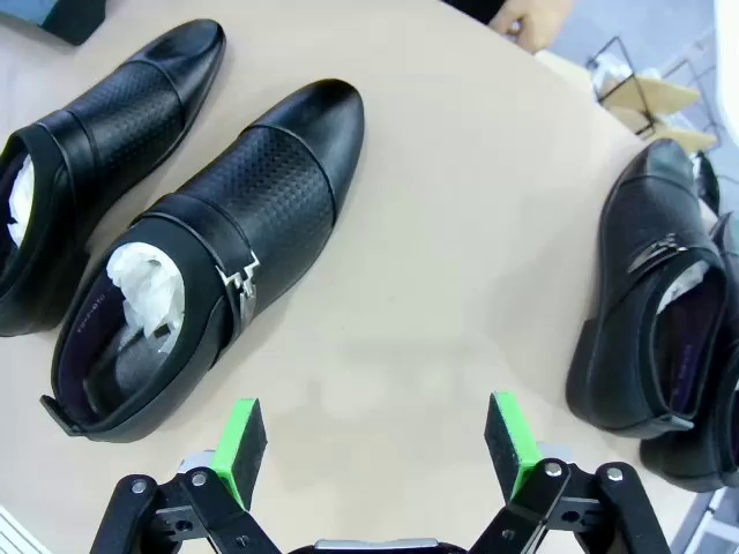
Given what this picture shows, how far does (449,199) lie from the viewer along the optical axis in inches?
11.66

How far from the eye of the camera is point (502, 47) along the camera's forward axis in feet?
1.06

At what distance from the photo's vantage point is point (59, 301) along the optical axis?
0.23 m

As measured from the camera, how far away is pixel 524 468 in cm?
9.6

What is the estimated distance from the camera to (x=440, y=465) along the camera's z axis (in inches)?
10.69

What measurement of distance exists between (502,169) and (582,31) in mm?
1610

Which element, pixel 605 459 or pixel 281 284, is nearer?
pixel 281 284

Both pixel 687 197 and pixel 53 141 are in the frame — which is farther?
pixel 687 197

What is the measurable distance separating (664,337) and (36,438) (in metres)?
0.48

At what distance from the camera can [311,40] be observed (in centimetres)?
30.1

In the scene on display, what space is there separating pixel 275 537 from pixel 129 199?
0.865 ft

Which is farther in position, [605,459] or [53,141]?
[605,459]

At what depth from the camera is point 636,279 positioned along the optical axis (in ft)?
0.80

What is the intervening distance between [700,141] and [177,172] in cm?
148.2

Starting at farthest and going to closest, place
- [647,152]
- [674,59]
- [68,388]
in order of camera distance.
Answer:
[674,59]
[647,152]
[68,388]

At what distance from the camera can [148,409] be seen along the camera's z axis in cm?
18.4

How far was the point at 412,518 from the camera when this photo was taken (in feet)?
0.87

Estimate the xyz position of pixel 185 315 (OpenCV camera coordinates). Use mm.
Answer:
(-86, 15, 184)

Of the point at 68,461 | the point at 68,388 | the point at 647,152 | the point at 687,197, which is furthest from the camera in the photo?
the point at 647,152

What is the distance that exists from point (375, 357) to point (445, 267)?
0.08m

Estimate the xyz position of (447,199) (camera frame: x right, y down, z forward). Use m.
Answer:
(0.057, -0.062, 0.296)

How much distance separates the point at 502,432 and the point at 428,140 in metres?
0.24

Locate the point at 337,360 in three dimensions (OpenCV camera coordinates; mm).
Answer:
(-20, 50, 273)
